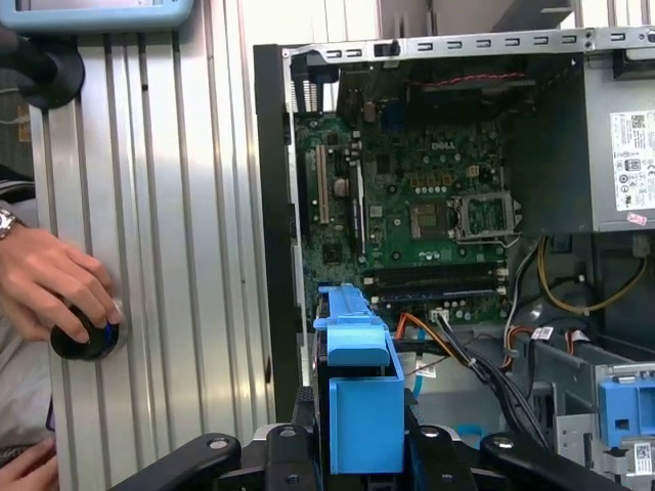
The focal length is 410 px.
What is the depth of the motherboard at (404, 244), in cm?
45.9
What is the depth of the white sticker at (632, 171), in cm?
32.5
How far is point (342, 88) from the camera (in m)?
0.379
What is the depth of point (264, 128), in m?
0.300
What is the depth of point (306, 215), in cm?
45.5
